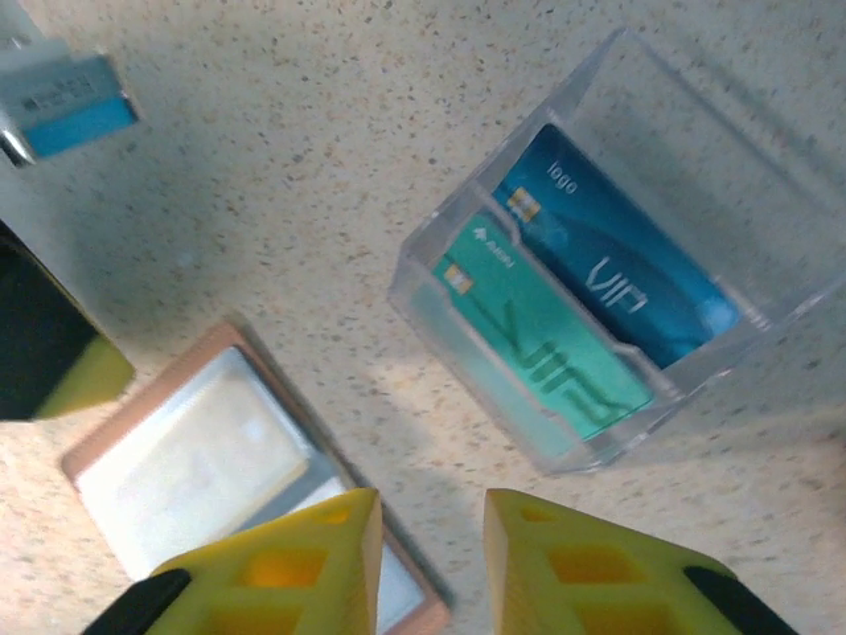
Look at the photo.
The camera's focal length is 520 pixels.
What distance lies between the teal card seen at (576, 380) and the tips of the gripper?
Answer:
104 mm
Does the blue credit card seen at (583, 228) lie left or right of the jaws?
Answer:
right
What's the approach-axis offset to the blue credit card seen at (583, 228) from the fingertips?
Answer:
104 mm
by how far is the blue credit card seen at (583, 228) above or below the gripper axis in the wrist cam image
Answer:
up by 23 mm
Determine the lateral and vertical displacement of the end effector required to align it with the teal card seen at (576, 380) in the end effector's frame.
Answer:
right by 52 mm and down by 27 mm
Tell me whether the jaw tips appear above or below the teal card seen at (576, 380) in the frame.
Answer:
below
